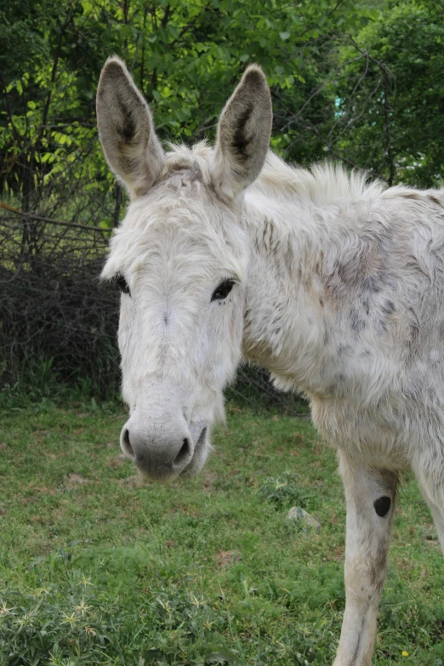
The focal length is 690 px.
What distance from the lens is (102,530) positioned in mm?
4699

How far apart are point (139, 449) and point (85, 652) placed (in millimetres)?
1455

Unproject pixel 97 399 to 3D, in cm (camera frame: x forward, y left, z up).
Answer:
(750, 136, -72)

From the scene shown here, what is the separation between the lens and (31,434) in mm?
6496

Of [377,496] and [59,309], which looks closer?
[377,496]

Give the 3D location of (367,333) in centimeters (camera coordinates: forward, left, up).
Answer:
(273, -58, 0)

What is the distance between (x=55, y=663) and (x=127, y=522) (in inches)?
80.2

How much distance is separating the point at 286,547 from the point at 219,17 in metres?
5.62

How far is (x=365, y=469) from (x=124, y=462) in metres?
3.30

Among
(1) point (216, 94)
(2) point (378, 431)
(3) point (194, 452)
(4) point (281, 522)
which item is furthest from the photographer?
(1) point (216, 94)

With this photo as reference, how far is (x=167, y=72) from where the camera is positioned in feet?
23.3

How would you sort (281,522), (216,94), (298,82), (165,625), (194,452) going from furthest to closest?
(298,82)
(216,94)
(281,522)
(165,625)
(194,452)

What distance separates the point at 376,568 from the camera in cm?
312

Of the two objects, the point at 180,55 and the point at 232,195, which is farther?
the point at 180,55

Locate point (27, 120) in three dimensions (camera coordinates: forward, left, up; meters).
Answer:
(7.73, 2.19, 2.40)

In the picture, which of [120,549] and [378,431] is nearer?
[378,431]

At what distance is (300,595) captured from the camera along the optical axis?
3758 millimetres

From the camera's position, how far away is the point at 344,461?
313cm

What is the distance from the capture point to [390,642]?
3.54 m

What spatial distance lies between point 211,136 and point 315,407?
5.49 meters

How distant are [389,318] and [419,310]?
13cm

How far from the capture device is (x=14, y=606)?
3096mm

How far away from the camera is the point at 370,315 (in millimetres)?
2736
